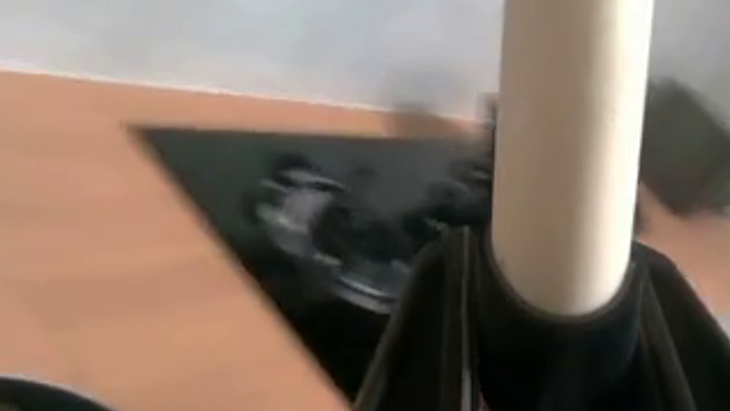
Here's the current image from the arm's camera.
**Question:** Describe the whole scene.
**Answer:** A black stove top with a shiny metallic ring sits on a light wood-coloured counter against a pale wall. In front of it, a cream-coloured cylinder rises from black gripper parts, and a dark blurry object is visible on the right. The background is smeared, as if the camera was moving.

**Question:** Compute the depth of pixel (287, 158) in camera coordinates.
**Answer:** 0.891 meters

**Question:** Depth reading at pixel (708, 183)?
**Answer:** 1.448 meters

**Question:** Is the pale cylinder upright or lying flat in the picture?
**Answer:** It appears upright in the picture, rising from the black gripper parts at the bottom.

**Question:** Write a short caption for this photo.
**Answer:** A blurry wrist-camera view of a black stove set in a wooden countertop, with a pale rod in front.

**Question:** What's the depth to the black gas stove @ (356, 238)?
**Answer:** 0.845 meters

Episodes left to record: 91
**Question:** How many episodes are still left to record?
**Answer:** There are 91 episodes left to record.

**Question:** How far are the black gas stove @ (356, 238) and pixel (5, 282) from each other?
**Answer:** 0.382 meters

